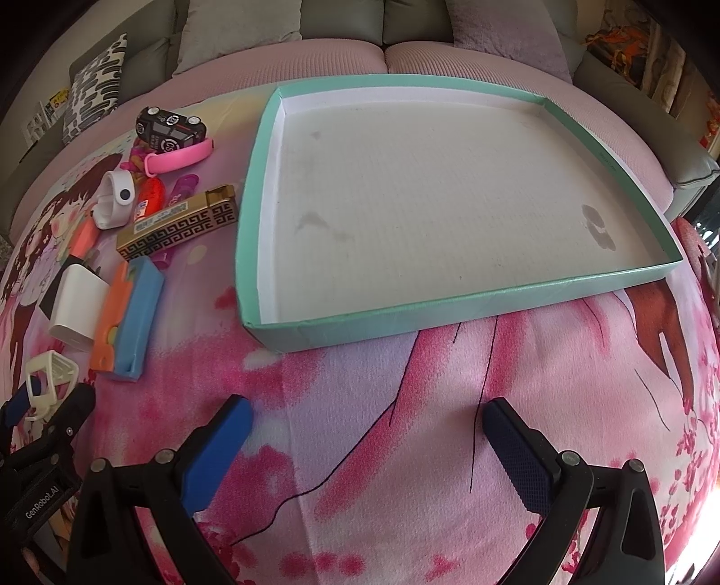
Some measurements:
Which is more close to camera, point (486,384) or point (184,124)?
point (486,384)
From this vantage point, how far off is point (290,246) (mm)? A rough figure will do. Just the number.
132
From the camera's viewpoint, is point (246,286) closer in than point (366,249)? (yes/no)
Yes.
distance from camera to point (404,350) (mm)? A rough figure will do. Just the number.
112
Tell me the distance from the viewpoint to point (362,546). In mm, please. A rough figure will do. Just the number.
78
